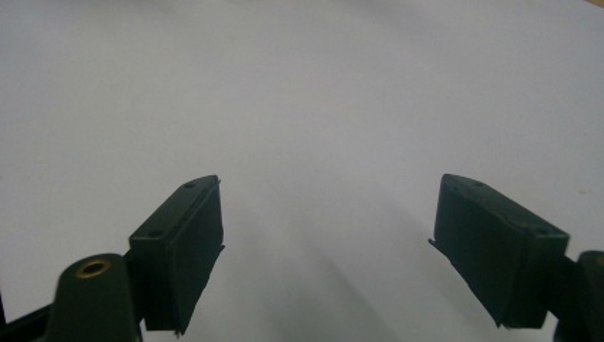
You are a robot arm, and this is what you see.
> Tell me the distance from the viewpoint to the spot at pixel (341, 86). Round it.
It's roughly 21 cm from the lens.
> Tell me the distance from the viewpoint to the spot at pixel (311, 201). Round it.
It's roughly 16 cm from the lens.
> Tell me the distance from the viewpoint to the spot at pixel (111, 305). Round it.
It's roughly 5 cm from the lens.
